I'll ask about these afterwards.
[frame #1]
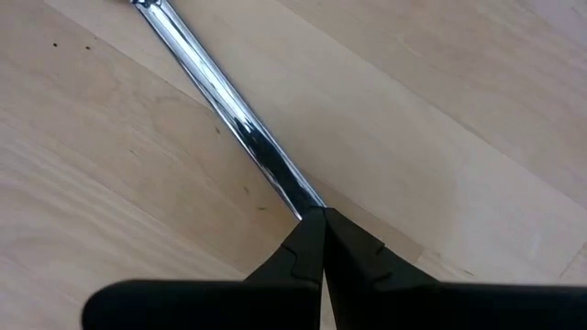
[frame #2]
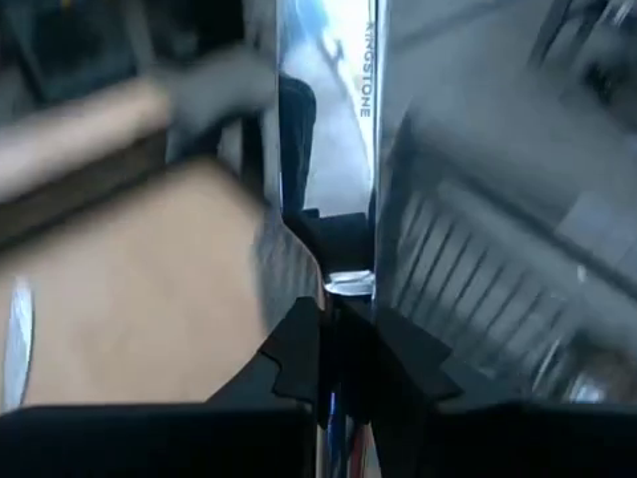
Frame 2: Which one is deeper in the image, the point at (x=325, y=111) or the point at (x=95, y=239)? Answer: The point at (x=95, y=239)
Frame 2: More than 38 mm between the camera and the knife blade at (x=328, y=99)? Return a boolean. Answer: True
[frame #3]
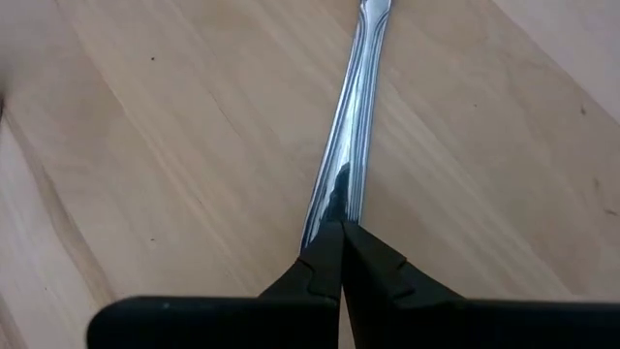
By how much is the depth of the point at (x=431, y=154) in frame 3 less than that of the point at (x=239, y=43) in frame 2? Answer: 2233 mm
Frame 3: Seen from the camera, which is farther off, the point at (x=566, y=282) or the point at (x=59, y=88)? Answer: The point at (x=59, y=88)
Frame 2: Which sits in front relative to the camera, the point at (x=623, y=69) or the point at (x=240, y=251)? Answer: The point at (x=240, y=251)
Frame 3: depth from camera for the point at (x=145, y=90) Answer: 126 mm
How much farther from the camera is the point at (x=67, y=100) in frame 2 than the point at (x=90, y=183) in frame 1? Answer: 1802 mm
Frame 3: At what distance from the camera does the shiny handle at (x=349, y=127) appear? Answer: 110 mm
